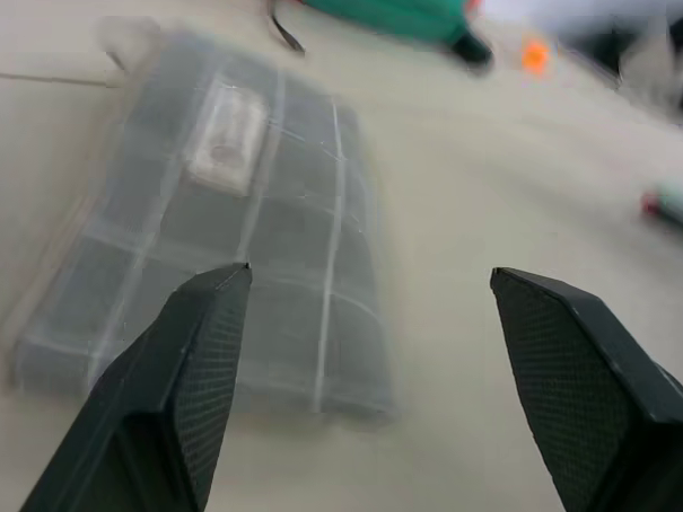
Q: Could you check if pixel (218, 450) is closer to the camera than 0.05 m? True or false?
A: false
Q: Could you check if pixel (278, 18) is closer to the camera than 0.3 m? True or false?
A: false
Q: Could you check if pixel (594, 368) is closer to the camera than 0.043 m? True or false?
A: false
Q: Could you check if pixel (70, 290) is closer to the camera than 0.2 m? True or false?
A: true
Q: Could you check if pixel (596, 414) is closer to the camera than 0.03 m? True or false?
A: false
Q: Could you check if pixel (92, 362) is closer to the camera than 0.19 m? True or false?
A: true
